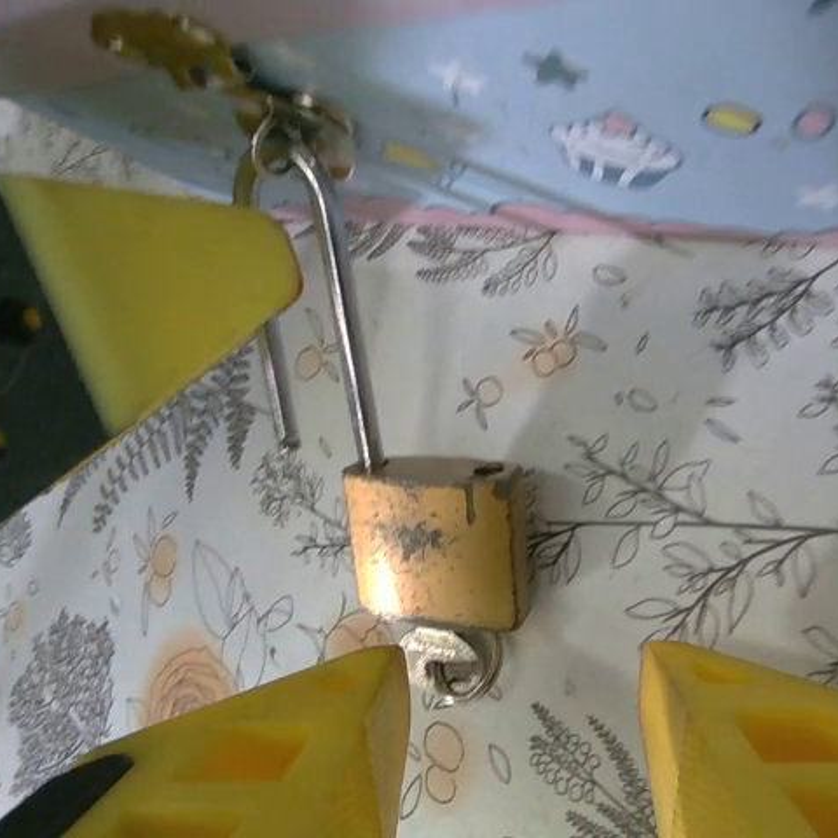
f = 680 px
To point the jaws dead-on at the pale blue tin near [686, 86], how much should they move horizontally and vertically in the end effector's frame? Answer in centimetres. right: 1.7 centimetres, then up: 7.3 centimetres
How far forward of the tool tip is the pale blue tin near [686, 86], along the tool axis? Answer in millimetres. 9 millimetres
